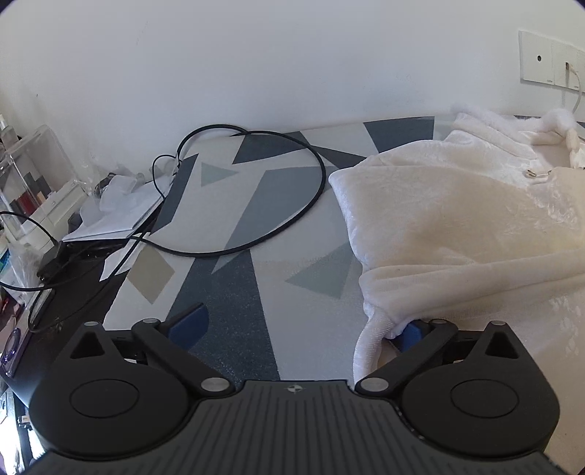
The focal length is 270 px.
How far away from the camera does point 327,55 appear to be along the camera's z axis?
0.32 m

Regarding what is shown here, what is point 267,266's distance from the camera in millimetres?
215

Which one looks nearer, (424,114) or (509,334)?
(509,334)

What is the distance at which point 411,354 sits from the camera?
0.241ft

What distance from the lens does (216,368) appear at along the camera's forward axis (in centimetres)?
16.0

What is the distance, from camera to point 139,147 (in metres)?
0.43

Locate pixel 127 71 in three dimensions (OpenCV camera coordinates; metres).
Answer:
(-0.283, -0.288, 0.330)

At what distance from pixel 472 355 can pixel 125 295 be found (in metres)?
0.28

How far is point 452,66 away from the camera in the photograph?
0.29 metres

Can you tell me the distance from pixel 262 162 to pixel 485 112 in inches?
11.24

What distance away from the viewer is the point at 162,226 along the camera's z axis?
0.996 ft

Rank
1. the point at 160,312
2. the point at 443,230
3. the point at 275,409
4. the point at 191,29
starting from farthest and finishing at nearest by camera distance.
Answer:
the point at 191,29, the point at 160,312, the point at 443,230, the point at 275,409

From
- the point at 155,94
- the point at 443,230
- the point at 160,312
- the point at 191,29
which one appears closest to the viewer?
the point at 443,230

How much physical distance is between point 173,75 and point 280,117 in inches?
7.58

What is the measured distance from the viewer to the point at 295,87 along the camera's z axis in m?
0.36

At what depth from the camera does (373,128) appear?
1.134 ft

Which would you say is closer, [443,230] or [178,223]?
[443,230]

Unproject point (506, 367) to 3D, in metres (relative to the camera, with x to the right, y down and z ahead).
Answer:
(0.061, 0.036, 0.054)

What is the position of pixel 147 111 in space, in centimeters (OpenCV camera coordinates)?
(-25.5, -22.7, 38.5)

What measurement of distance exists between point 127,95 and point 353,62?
0.38 m

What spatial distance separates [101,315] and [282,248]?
0.20 meters

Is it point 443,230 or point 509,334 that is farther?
point 443,230

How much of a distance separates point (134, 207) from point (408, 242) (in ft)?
1.27
